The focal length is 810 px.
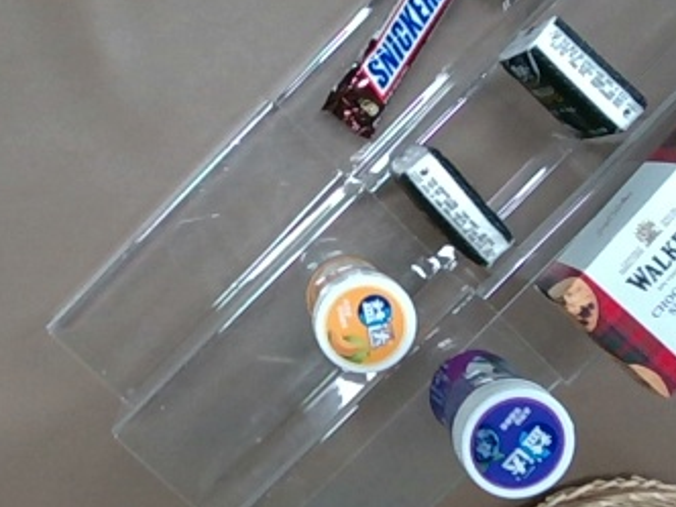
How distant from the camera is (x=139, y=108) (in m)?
0.559

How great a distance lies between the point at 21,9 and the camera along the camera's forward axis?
0.544m

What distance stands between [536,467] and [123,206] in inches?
13.02

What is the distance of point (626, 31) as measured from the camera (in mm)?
584

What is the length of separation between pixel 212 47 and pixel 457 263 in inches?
8.93

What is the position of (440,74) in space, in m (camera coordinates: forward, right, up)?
(0.577, 0.072, 0.127)

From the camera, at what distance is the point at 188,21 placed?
556mm

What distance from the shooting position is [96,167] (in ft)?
1.834

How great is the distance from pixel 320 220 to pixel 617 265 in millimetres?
214

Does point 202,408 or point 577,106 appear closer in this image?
point 577,106

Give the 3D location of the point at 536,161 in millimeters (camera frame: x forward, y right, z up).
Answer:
(590, 142, 66)

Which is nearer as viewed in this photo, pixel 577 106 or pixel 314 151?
pixel 577 106

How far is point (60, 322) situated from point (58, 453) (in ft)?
0.317

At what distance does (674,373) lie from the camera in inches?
16.56

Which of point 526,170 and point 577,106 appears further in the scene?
point 526,170

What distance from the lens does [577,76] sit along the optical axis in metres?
0.432

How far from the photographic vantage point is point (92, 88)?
0.554m

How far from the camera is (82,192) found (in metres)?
0.559

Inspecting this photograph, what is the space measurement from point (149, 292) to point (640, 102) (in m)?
0.338

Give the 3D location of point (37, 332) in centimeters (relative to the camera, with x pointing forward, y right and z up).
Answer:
(56.7, -21.5, -5.7)

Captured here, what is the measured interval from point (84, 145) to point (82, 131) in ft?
0.033
